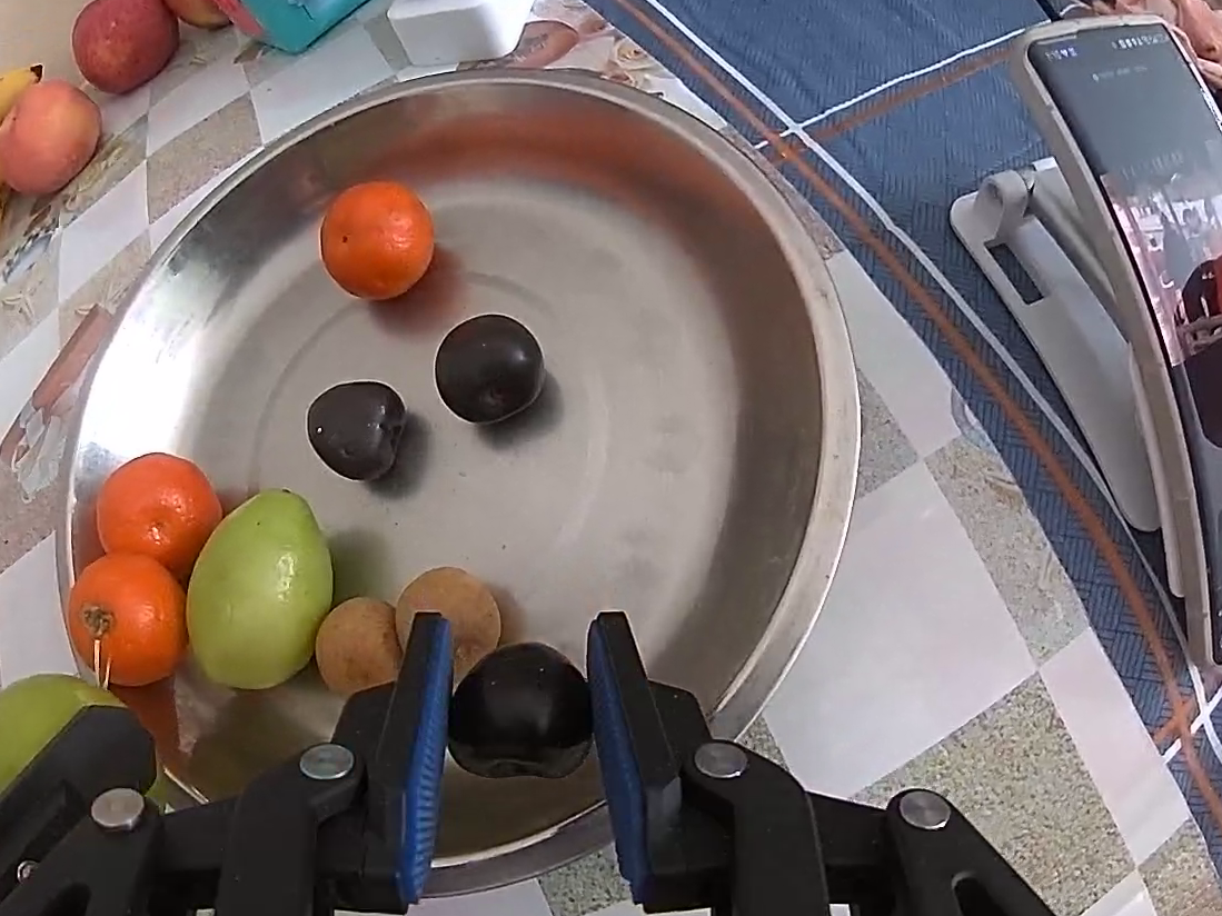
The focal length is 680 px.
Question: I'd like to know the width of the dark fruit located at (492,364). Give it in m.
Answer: 0.028 m

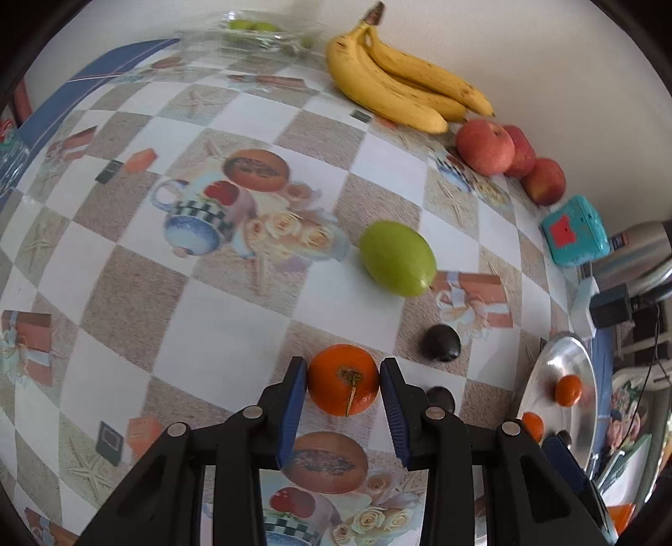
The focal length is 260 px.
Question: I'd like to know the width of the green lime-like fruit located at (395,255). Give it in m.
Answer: 0.050 m

